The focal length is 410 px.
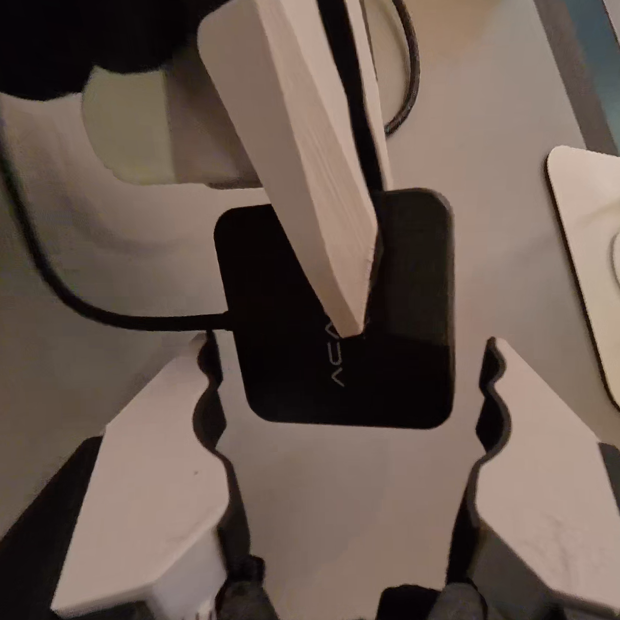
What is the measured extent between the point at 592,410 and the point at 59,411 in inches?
12.36

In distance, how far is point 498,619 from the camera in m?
0.060

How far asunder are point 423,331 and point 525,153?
0.978 ft

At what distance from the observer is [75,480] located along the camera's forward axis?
0.078 metres

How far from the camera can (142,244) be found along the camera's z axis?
20.5 centimetres

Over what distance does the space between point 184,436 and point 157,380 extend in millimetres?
25

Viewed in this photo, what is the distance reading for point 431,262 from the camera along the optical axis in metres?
0.096

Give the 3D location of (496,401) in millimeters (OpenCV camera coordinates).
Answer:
(45, 23, 92)

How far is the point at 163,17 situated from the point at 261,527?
0.172 meters

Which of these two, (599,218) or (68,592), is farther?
(599,218)

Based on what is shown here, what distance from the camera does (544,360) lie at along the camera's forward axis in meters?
0.265

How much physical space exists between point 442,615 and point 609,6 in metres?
0.623

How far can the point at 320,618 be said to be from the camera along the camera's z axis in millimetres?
166

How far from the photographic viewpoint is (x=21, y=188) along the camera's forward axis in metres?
0.197

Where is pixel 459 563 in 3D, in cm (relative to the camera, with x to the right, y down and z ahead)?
(7.5, 12.9, 18.3)

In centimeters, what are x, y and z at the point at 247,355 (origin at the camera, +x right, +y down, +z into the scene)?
(-1.7, 1.5, 11.8)

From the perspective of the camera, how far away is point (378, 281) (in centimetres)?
10.1

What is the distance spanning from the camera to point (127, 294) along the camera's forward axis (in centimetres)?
19.4

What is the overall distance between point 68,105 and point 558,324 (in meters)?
0.310
